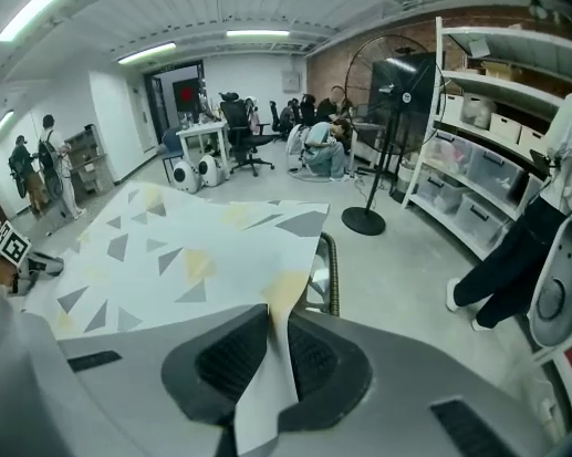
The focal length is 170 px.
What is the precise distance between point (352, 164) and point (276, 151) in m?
1.72

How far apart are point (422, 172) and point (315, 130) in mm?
1252

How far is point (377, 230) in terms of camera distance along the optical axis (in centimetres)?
134.5

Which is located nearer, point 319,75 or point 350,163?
point 350,163

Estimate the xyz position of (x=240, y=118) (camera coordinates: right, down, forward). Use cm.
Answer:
(-64.1, -160.3, 211.4)

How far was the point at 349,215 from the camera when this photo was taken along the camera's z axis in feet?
4.92

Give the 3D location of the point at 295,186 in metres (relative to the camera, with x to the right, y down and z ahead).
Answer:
(0.128, -0.524, 2.048)

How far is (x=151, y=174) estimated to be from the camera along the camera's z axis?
8.673 feet

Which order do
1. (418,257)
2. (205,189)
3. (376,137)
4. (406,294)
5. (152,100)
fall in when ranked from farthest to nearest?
(152,100), (376,137), (205,189), (418,257), (406,294)

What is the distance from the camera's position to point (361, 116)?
2295mm

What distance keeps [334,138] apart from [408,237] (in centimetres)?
136.6

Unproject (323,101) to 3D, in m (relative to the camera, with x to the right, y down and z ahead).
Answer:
(0.594, -1.892, 2.120)

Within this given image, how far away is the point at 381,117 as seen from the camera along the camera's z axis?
2137 millimetres

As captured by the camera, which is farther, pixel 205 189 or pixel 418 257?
pixel 205 189

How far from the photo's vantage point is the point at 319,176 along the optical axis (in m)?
2.32

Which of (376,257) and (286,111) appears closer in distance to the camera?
(376,257)

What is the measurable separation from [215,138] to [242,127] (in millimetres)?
1581

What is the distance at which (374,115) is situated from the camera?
220.8 cm

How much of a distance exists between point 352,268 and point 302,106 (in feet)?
8.17

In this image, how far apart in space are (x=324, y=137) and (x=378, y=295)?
68.22 inches

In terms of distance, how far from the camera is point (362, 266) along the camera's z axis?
108.5cm

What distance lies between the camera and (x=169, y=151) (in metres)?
2.18

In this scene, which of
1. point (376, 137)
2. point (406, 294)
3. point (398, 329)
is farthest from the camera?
point (376, 137)
